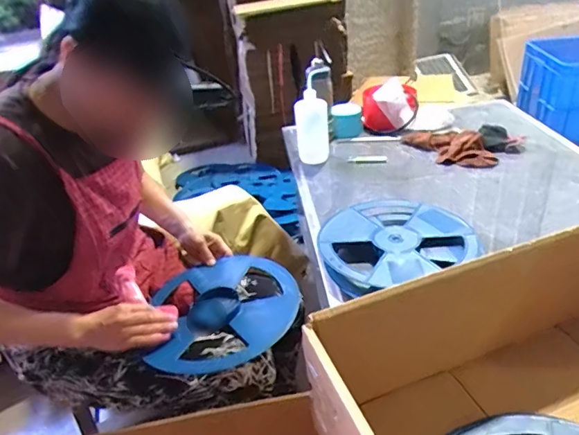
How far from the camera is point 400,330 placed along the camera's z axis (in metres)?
0.673

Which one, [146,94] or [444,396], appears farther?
[146,94]

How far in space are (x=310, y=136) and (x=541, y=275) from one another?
0.800 metres

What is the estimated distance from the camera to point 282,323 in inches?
33.93

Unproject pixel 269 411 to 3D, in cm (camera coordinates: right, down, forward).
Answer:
(-3.3, 31.7, 79.1)

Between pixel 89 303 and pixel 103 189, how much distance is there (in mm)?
216

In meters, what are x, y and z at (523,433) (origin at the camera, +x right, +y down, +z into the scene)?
(0.301, 0.279, 0.622)

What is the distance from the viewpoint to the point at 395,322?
0.662 m

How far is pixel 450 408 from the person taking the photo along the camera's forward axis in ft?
2.501

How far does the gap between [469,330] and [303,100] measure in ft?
2.787

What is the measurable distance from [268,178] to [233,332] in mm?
1374

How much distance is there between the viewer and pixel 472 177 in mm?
1281

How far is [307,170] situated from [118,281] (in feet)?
2.211

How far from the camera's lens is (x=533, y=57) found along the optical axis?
8.040 ft

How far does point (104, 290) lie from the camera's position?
3.130ft

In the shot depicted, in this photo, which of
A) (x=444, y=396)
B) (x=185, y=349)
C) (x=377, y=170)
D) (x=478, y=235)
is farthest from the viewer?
(x=377, y=170)

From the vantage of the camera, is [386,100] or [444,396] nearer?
[444,396]

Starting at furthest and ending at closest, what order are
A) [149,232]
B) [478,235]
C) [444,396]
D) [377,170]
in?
[377,170] → [149,232] → [478,235] → [444,396]

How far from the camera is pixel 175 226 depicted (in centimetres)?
110.6

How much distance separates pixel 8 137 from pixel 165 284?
0.438m

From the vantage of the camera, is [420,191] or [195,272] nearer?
[195,272]

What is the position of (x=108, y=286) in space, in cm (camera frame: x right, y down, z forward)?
(-35.7, 13.6, 95.0)

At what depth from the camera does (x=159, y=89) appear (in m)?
0.964
